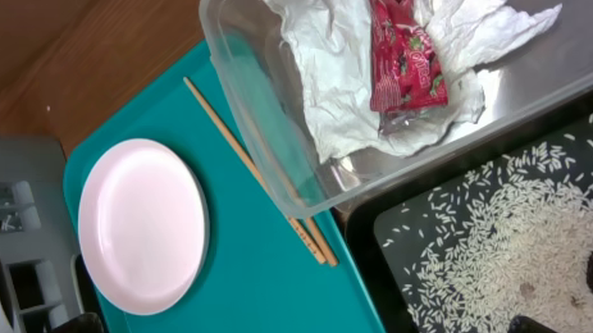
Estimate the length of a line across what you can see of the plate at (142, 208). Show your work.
True span ≈ 18.7 cm
Edge pixels: (143, 140), (143, 314)
Apparent span = 314 - 140 = 174 px
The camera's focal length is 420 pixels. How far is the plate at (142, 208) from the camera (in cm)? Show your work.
Depth = focal length * true span / apparent span = 420 * 18.7 / 174 = 45.1 cm
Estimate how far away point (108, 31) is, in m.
0.497
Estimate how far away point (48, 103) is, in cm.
54.6
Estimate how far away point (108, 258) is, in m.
0.478
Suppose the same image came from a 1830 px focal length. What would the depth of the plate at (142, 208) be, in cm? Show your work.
Depth = focal length * true span / apparent span = 1830 * 18.7 / 174 = 196.7 cm
